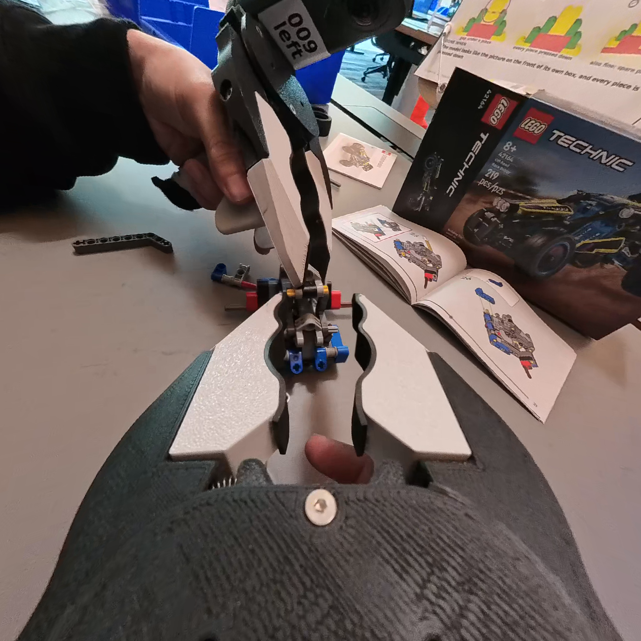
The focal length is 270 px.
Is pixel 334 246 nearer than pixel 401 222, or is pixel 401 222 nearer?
pixel 334 246

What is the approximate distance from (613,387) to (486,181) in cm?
22.0

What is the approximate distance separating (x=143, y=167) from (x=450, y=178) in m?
0.327

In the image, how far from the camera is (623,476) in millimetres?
191

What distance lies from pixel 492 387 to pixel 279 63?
273mm

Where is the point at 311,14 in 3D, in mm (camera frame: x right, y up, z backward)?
(-5, 175, -154)

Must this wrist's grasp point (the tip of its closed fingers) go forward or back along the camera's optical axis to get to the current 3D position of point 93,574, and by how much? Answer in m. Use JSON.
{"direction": "back", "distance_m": 0.108}

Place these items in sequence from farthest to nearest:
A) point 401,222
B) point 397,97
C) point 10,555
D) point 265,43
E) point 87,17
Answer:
point 397,97, point 87,17, point 401,222, point 265,43, point 10,555

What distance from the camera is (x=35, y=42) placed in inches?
6.28

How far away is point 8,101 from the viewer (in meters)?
0.166

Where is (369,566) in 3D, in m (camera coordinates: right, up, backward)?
(0.008, -0.039, -0.043)

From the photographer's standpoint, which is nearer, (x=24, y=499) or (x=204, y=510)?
(x=204, y=510)

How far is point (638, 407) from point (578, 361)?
54 mm

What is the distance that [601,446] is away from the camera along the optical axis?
203 millimetres

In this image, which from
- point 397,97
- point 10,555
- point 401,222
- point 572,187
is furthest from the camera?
point 397,97

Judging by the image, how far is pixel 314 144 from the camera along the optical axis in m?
0.198

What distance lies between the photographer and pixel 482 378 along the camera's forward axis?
0.218m

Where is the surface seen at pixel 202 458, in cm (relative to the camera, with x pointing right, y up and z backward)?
(-2.7, -3.2, -6.2)

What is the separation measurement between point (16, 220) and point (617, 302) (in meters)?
0.514

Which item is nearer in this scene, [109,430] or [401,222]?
[109,430]

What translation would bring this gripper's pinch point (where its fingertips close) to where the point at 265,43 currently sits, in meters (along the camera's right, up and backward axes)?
(-0.033, 0.150, -0.007)

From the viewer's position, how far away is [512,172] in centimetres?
24.2

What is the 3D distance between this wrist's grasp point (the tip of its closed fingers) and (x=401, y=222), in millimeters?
220

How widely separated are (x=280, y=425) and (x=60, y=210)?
0.950ft

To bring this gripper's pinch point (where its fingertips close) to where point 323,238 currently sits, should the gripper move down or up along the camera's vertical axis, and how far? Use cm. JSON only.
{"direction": "up", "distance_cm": 3.6}

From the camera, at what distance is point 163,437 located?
0.215ft

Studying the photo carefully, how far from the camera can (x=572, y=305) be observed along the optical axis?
0.266 m
